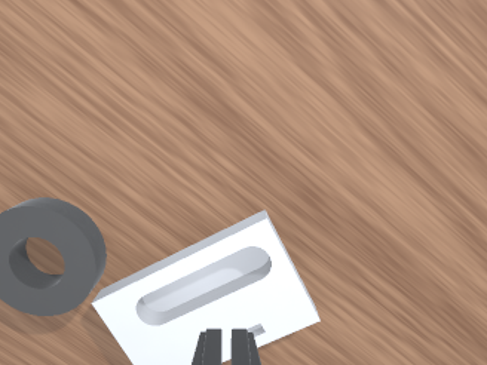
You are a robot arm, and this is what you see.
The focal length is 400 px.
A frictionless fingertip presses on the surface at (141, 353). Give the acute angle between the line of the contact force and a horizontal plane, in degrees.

90°

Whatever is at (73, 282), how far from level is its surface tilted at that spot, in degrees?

0°

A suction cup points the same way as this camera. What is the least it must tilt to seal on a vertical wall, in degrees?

78°

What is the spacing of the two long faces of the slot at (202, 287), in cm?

2 cm

